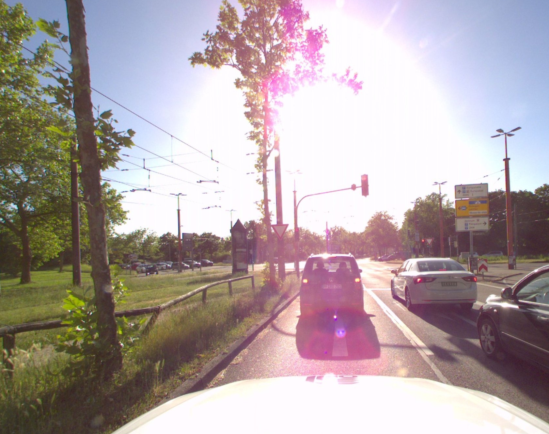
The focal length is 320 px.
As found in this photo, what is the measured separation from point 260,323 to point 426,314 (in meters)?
4.26

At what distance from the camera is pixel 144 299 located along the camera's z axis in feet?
41.3

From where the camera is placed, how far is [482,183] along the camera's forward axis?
2020 centimetres

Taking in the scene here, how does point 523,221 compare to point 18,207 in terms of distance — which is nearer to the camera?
point 18,207

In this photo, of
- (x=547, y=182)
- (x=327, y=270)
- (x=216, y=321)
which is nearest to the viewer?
(x=216, y=321)

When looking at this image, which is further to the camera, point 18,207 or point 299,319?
point 18,207

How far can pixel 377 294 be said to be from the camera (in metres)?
11.9

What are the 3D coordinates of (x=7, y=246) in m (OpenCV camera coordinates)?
(-29.41, 3.60, 40.97)

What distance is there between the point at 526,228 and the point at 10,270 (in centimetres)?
7877

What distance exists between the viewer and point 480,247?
61.8 meters

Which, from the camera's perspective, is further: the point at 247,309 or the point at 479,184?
the point at 479,184

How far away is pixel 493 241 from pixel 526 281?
68.3 metres

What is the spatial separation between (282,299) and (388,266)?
112 feet

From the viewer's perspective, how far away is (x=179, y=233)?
179 feet

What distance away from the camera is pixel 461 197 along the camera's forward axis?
20.6 m

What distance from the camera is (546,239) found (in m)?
54.2

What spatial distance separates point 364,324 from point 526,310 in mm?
3758

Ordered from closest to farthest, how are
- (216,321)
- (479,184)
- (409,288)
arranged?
(216,321) < (409,288) < (479,184)

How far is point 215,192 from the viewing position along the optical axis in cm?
2361

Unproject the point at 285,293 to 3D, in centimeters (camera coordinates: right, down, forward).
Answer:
(46, 290, 1209)

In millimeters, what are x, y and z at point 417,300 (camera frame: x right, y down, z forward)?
(3764, 2148, 7691)

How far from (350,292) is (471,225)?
56.4 ft

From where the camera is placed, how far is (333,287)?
785 cm
